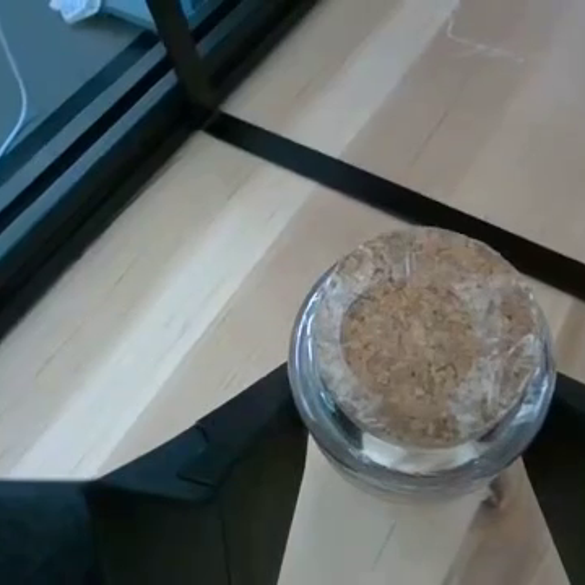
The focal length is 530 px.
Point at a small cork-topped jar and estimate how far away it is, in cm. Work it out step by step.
Location: (421, 363)
Edge pixels: (358, 247), (485, 483)
Size in pixels = sqrt((485 - 358)**2 + (483 - 247)**2) = 268 px
True size ~ 4.0 cm
Distance = focal length * true size / size in pixels = 530 * 4.0 / 268 = 7.9 cm
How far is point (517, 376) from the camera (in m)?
0.074
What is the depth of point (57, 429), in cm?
14.2
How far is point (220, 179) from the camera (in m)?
0.180
